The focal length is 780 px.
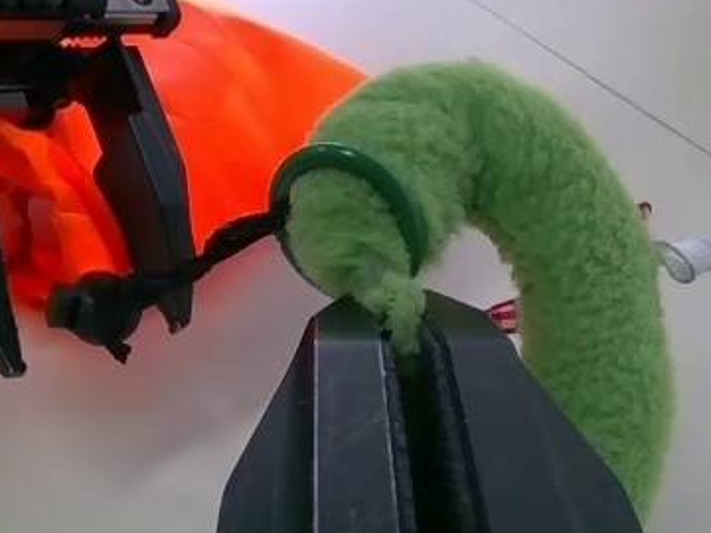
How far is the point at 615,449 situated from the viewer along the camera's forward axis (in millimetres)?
102

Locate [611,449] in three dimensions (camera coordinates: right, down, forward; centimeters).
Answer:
(3.3, 2.4, 10.2)

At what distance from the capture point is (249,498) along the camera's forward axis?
64mm

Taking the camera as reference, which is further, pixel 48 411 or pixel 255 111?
pixel 255 111

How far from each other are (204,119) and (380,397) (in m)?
0.203

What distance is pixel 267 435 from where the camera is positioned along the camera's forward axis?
0.232 feet

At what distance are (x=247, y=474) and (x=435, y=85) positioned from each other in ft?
0.208

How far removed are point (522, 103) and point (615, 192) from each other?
18 millimetres

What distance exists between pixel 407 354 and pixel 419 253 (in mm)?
18

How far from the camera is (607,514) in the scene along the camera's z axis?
0.062 m

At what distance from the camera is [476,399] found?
0.228 feet

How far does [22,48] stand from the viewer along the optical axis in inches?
7.24

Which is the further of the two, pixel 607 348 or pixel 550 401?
pixel 607 348

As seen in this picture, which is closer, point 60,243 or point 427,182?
point 427,182

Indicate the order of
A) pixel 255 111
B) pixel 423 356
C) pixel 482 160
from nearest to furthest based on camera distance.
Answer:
pixel 423 356, pixel 482 160, pixel 255 111

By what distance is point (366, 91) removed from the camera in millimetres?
110

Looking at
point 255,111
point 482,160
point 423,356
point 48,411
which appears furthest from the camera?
point 255,111

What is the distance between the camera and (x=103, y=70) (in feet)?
0.668

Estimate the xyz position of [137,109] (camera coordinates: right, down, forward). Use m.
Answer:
(-0.056, -0.040, 0.198)

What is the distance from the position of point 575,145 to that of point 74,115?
0.159 m

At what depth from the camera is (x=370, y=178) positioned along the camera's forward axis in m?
0.098

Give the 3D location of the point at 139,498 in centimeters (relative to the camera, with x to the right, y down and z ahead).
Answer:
(-5.1, 5.5, 18.1)

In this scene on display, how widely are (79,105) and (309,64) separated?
0.327 feet
